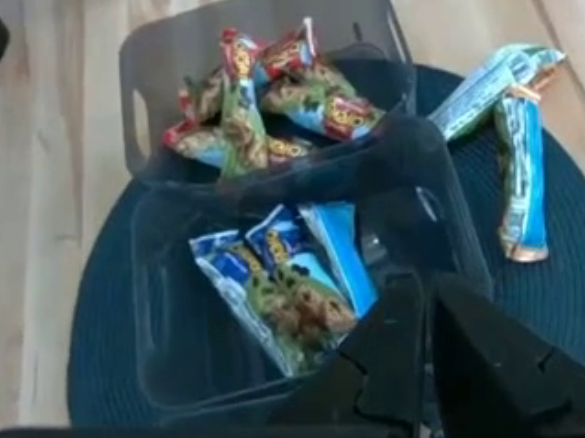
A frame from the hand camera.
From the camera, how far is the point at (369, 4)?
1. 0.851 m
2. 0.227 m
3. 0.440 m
3.
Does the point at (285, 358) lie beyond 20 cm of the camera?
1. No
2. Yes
2.
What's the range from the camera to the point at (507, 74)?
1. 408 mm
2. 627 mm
1.
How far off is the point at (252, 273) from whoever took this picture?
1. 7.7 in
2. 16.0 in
2.
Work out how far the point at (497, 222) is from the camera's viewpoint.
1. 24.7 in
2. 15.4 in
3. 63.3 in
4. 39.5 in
2.
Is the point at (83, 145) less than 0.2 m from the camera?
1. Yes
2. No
2.
